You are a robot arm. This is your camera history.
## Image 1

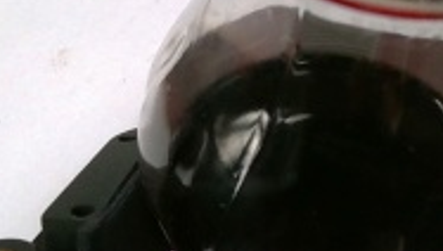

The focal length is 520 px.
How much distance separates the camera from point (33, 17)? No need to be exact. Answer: 11 in
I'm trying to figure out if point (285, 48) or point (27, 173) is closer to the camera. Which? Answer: Point (285, 48)
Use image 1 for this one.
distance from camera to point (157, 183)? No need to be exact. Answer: 3 in
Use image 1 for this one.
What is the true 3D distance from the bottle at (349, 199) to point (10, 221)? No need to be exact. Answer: 7 in
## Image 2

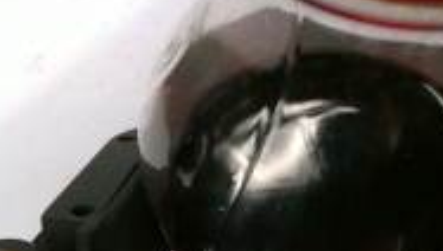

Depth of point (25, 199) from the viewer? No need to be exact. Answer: 9 in
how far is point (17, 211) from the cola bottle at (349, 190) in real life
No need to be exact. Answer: 7 in
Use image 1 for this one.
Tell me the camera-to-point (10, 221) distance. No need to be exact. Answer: 8 in
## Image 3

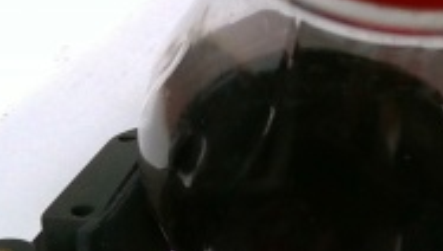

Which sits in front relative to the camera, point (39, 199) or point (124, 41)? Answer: Point (39, 199)
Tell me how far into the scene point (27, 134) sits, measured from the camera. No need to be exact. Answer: 10 in
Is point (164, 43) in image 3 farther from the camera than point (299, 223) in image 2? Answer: Yep
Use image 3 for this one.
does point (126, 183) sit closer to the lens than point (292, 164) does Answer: Nope
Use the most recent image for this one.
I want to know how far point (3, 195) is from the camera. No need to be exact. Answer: 9 in
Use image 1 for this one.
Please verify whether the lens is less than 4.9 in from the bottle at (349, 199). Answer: Yep
